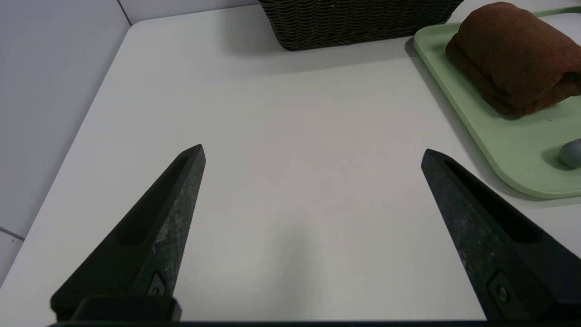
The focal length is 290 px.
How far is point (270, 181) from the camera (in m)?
0.28
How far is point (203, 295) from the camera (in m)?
0.22
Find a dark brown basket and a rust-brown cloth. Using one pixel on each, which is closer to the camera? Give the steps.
Dark brown basket: pixel (313, 23), depth ≈ 36.2 cm
Rust-brown cloth: pixel (517, 57), depth ≈ 27.4 cm
Compare the depths: 27.4 < 36.2
Answer: rust-brown cloth
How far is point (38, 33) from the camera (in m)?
0.32
